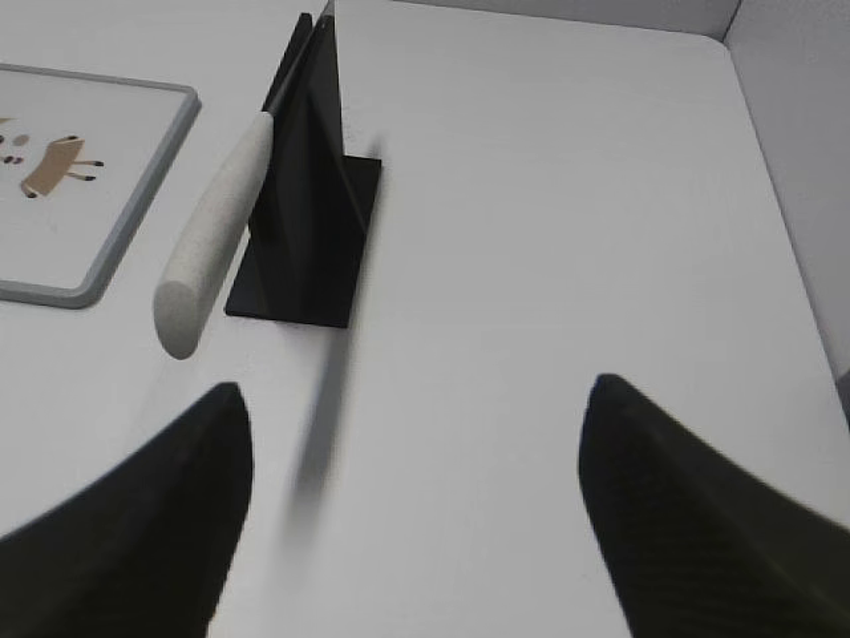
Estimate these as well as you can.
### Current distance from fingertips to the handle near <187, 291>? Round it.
around 16 cm

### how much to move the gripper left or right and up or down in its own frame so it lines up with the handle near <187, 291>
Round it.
left by 9 cm; down by 3 cm

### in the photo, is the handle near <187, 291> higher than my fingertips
yes

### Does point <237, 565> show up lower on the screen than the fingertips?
yes

